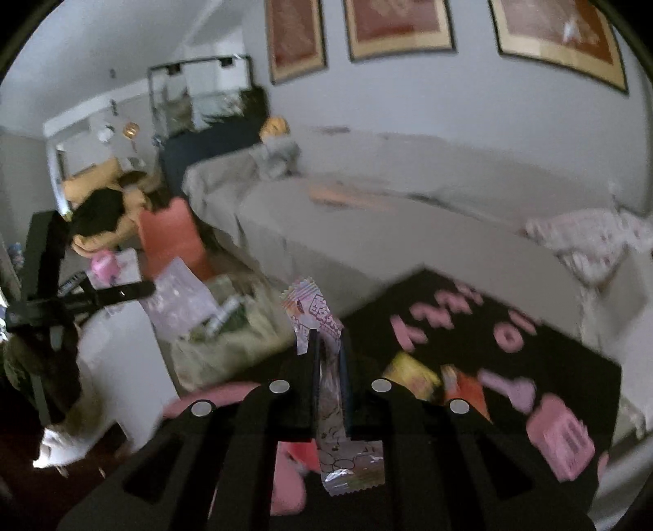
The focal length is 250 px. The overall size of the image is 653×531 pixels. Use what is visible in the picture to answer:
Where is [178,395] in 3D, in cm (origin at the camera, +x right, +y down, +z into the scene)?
(-29.9, 24.3, 40.0)

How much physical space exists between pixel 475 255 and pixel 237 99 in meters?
2.273

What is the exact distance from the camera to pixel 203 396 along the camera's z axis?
0.313 meters

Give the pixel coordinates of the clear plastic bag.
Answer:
[179,302]

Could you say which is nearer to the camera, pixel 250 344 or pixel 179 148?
pixel 250 344

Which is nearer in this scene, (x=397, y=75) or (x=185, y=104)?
(x=397, y=75)

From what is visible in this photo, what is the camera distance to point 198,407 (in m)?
0.065

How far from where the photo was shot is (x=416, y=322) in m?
0.411

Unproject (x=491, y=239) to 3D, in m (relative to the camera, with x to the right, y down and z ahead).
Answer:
(0.545, -0.115, 0.703)

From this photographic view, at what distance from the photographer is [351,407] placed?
7.5 cm

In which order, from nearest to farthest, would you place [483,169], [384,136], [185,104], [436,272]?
[436,272] < [483,169] < [384,136] < [185,104]

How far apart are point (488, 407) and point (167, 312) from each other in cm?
40.0

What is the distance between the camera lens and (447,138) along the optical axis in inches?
41.14

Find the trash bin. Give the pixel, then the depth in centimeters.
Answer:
(212, 351), 36.9 centimeters

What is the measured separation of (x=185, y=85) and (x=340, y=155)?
113.98 inches

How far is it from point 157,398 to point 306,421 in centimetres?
51.1

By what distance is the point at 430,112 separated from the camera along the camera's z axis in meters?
1.035

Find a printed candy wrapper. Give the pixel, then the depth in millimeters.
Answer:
[312, 310], 135 millimeters

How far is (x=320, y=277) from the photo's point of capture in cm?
82.4

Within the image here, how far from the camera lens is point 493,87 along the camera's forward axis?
72.5 centimetres
